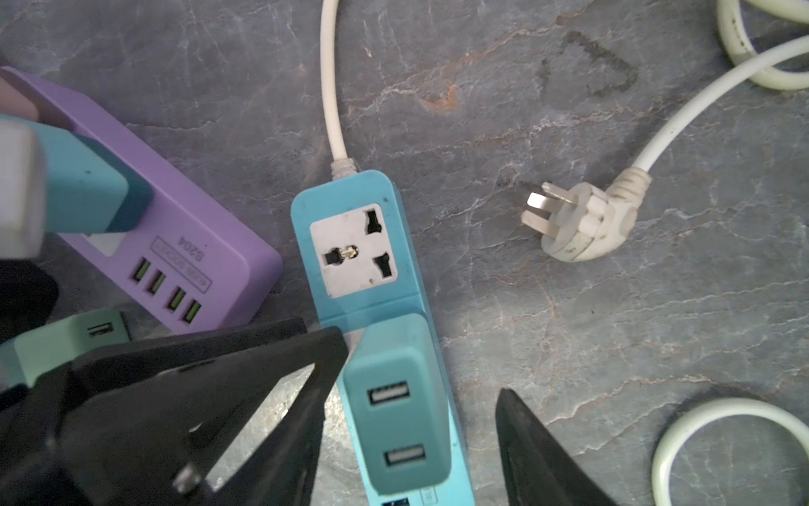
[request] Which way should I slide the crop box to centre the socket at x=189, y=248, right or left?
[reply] left
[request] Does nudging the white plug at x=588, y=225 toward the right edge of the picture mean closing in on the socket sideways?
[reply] no
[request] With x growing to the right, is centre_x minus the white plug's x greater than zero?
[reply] no
